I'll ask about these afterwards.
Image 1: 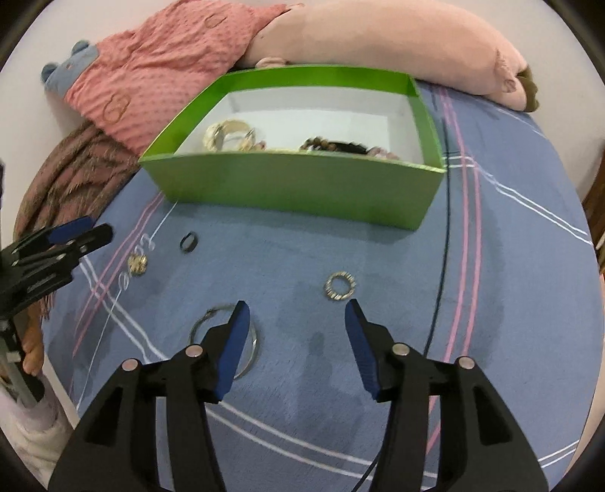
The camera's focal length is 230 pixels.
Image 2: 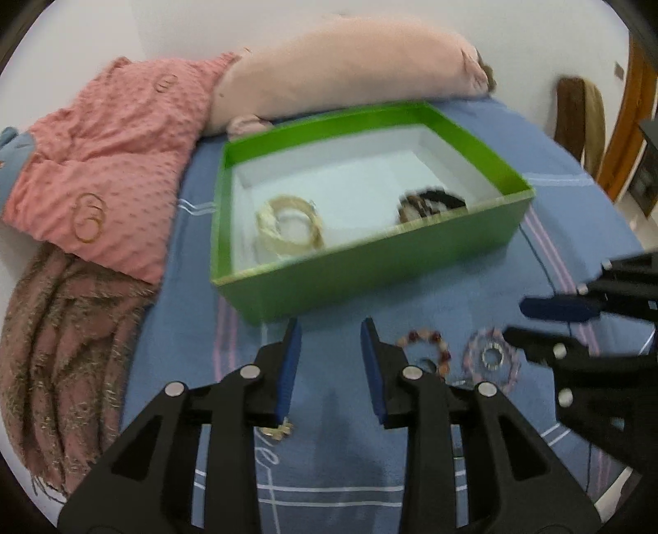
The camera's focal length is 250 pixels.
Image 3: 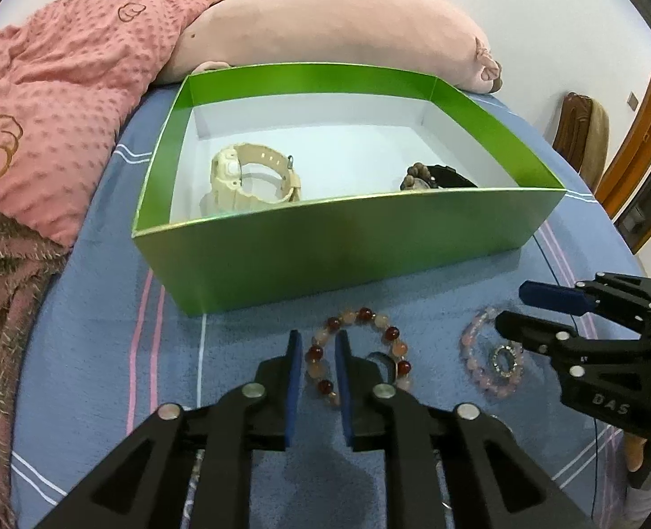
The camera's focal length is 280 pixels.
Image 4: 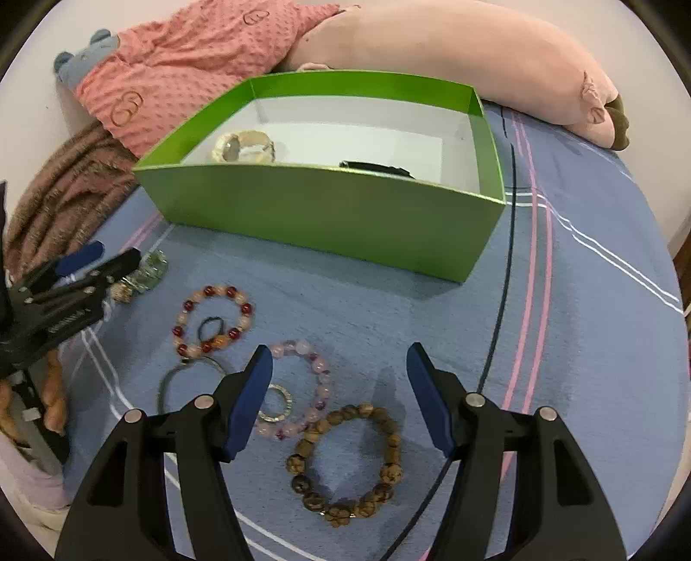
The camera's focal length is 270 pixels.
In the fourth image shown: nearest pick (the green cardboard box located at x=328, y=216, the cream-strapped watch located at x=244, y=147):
green cardboard box
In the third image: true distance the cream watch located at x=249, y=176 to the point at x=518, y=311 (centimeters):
23.5
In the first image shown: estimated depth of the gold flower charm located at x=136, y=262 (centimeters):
19.8
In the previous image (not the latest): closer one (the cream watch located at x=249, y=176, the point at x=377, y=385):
point at x=377, y=385
